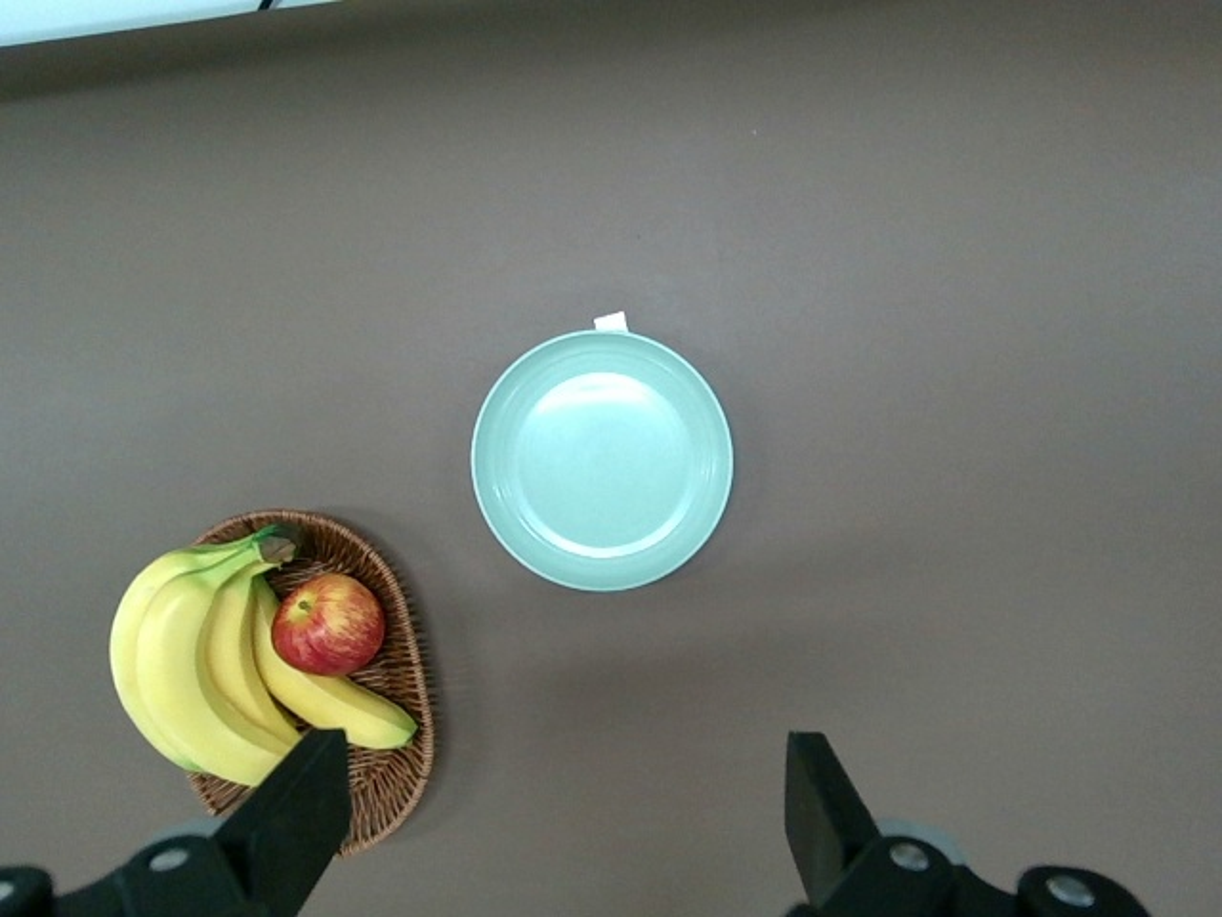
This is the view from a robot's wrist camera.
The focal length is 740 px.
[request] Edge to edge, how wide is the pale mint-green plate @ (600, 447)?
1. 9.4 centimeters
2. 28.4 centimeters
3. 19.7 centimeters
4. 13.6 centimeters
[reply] 3
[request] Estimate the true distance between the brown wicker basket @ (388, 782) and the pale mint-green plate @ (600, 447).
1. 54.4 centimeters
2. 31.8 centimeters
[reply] 2
